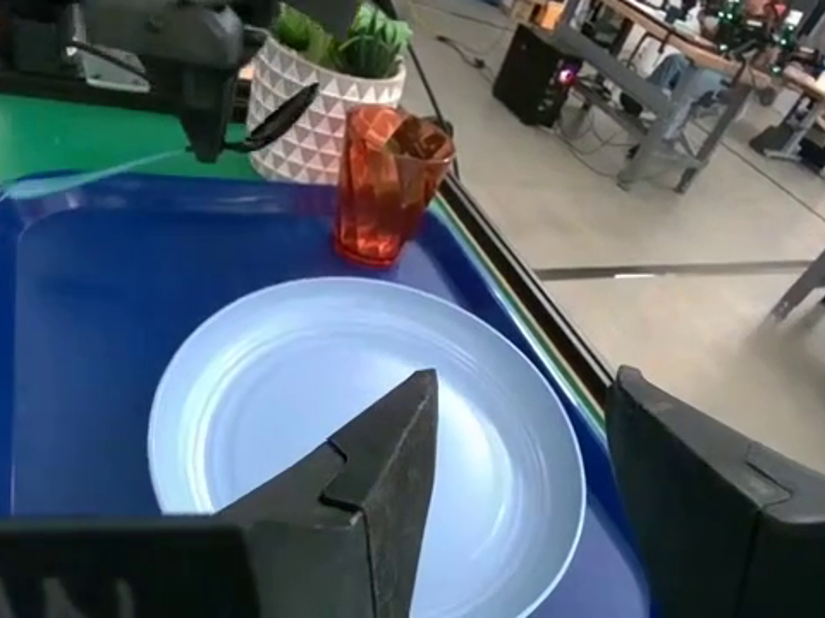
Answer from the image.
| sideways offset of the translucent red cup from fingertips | 9 centimeters to the left. |
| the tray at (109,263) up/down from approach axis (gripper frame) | 5 centimeters down. |
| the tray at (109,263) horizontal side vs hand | Left. |
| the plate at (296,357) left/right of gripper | Left. |
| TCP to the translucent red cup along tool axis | 34 centimeters. |
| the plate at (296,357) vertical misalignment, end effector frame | 11 centimeters down. |
